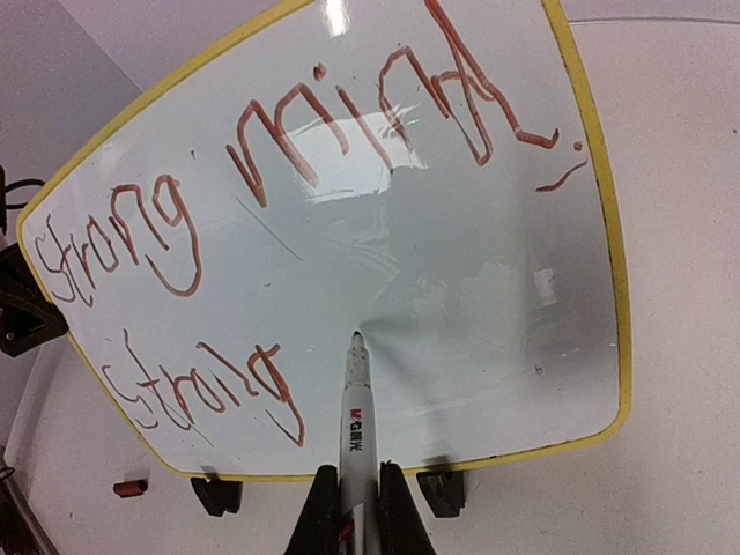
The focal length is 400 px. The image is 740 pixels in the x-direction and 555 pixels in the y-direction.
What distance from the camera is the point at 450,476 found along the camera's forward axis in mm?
175

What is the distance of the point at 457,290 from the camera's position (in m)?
0.140

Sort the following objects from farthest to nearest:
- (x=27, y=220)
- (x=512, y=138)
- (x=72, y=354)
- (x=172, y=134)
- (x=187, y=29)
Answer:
1. (x=187, y=29)
2. (x=72, y=354)
3. (x=27, y=220)
4. (x=172, y=134)
5. (x=512, y=138)

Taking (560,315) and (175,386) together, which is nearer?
(560,315)

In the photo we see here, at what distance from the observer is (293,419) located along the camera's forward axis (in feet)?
0.610

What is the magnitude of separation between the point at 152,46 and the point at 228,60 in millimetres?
699

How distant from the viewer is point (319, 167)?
13.0cm

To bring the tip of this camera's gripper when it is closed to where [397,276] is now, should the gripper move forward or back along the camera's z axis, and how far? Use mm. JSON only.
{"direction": "forward", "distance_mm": 49}

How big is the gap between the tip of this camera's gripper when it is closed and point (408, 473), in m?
0.103

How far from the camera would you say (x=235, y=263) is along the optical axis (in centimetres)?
15.5

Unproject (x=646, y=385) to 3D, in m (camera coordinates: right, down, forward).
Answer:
(0.152, 0.057, 0.170)

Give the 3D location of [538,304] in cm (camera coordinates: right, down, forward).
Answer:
(6.4, 0.9, 13.5)

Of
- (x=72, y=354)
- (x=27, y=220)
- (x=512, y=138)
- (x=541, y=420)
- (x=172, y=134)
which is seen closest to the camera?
(x=512, y=138)

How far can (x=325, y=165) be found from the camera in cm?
13.0

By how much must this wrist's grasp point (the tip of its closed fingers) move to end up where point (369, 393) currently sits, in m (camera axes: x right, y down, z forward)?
(0.000, -0.014, 0.032)

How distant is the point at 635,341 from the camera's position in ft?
0.604

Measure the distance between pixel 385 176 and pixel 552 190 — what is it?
0.179 ft

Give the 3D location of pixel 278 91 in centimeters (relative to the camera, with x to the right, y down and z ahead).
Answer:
(-2.8, -6.2, 12.0)

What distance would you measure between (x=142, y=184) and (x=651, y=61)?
1.379 ft

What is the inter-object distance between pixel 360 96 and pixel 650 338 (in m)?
0.195

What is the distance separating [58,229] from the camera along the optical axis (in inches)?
6.78

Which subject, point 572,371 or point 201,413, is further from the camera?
point 201,413

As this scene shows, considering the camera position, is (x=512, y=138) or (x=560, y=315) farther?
(x=560, y=315)

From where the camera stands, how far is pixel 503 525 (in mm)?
169

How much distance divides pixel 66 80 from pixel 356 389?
83.7 cm

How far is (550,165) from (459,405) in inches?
4.07

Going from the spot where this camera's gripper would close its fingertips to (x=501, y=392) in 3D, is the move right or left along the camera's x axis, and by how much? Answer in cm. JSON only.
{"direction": "right", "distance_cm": 5.5}
